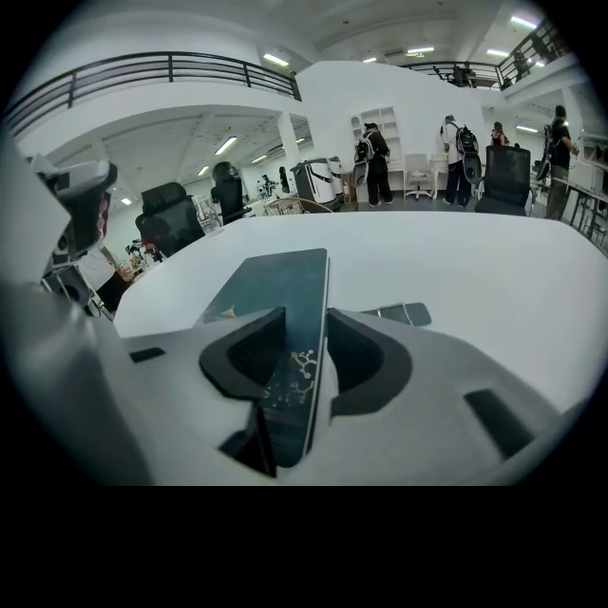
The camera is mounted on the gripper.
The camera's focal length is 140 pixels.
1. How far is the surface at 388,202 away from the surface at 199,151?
Roughly 5.20 metres.
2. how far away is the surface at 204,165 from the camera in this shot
Roughly 4.19 metres.
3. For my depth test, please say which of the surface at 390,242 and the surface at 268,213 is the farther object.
The surface at 268,213.
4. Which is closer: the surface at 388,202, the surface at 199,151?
The surface at 388,202.
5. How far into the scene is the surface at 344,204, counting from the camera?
Roughly 3.10 metres.
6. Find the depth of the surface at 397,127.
Roughly 2.13 metres.
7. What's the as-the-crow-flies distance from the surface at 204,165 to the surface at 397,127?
Roughly 5.82 metres.
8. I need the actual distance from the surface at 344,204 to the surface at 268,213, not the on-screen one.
Roughly 1.73 metres.
